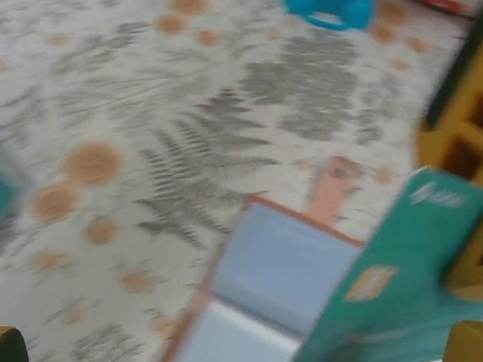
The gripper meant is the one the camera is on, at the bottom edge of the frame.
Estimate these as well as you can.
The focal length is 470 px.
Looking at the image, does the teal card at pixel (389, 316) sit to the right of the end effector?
Yes.
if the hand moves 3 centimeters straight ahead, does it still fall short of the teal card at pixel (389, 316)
No.
